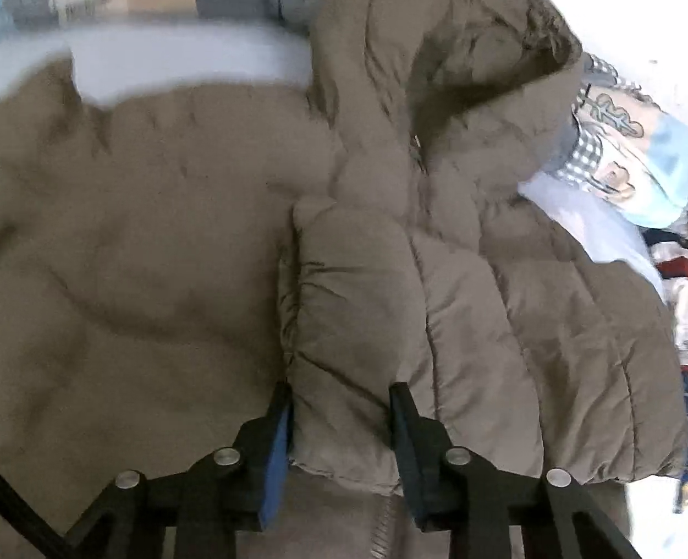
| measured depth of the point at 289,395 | 4.5 inches |
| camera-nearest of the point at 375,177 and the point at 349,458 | the point at 349,458 |
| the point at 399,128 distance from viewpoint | 10.2 inches |
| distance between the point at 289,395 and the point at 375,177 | 6.3 inches |
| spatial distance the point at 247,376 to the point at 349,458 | 2.2 inches |
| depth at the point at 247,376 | 5.2 inches |
